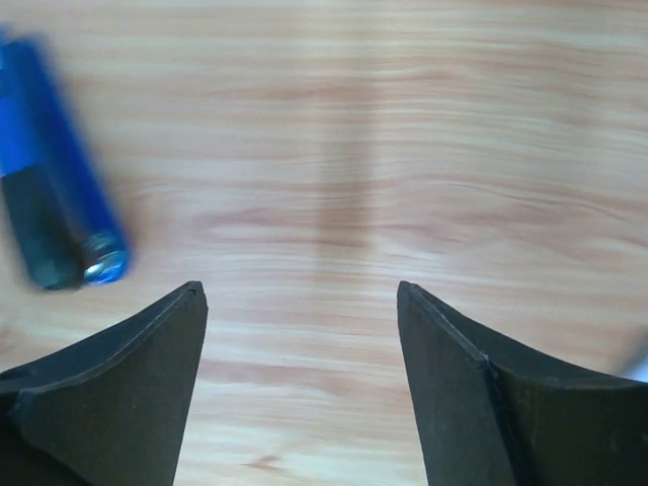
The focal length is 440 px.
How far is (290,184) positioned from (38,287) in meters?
0.148

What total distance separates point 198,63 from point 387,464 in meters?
0.277

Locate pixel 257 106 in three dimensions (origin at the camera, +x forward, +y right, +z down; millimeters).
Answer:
(253, -39, -80)

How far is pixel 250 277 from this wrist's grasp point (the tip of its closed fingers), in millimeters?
124

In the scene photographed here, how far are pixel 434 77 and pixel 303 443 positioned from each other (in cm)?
24.1

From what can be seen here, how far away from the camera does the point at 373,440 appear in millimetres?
283

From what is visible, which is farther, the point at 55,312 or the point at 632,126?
the point at 55,312

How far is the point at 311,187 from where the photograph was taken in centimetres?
25.9

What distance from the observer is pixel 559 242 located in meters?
0.259

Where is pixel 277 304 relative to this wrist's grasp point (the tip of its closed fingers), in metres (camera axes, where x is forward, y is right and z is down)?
(0.122, -0.016, 0.021)

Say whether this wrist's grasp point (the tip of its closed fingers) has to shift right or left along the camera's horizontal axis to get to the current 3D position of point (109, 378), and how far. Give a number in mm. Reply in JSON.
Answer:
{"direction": "left", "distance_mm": 24}

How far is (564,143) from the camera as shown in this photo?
0.821 ft

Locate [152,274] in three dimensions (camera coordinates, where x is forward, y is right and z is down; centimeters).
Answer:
(27.1, -10.9, 2.0)

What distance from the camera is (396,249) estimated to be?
26.3 centimetres

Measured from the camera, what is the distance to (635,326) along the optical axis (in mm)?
265

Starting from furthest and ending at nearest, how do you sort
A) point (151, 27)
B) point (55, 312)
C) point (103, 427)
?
1. point (55, 312)
2. point (151, 27)
3. point (103, 427)

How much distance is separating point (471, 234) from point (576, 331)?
0.088 metres

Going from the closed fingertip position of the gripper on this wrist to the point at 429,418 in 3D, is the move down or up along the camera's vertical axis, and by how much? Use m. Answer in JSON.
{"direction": "down", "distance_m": 0.028}

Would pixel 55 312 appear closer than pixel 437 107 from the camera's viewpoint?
No

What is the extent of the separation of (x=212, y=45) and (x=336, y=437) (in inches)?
10.05

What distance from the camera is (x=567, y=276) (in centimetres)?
26.2

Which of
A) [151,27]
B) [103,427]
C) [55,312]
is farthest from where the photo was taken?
[55,312]

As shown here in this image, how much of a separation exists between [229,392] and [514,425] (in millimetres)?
243

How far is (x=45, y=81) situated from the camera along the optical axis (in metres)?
0.241

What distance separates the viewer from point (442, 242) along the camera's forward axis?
26.1cm

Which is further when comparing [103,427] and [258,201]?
[258,201]

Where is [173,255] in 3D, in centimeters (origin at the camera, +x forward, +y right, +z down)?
(26.8, -9.5, 0.8)
